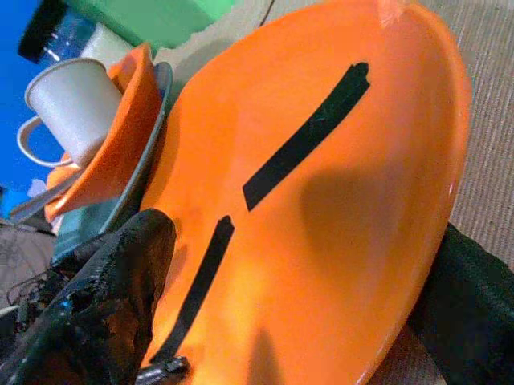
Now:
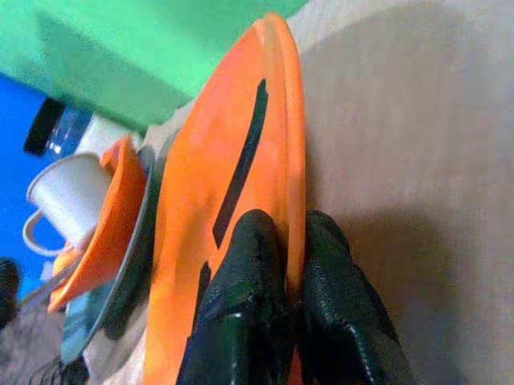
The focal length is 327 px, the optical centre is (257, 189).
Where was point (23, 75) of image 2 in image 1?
out of view
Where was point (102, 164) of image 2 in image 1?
[110, 76]
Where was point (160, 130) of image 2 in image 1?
[171, 54]
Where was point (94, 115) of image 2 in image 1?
[98, 26]
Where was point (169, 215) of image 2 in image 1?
[184, 138]
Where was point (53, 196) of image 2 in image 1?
[54, 102]
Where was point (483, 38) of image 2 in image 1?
out of view
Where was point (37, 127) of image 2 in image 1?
[34, 28]
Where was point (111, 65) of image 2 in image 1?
out of view
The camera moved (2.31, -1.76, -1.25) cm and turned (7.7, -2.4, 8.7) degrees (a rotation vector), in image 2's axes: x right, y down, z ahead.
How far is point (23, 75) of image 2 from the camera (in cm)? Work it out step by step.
Match in image 1: out of view, so can't triangulate
Estimated depth ≈ 47.1 cm
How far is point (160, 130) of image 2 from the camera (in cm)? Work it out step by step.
Match in image 1: (171, 54)
Lens distortion: small
With the camera's turn undone = (171, 54) rotated by (-7.7, 2.4, -8.7) degrees = (174, 117)
Disparity in x = 174 - 160 = 14 px
Pixels from centre = 174 - 257 = -83 px
Depth = (focal length * move right - pixels from centre * move ahead) / disparity = (327 * 2.31 - (-83) * (-1.25)) / 14 = (755.37 - 103.75) / 14 = 651.62 / 14 = 46.5 cm
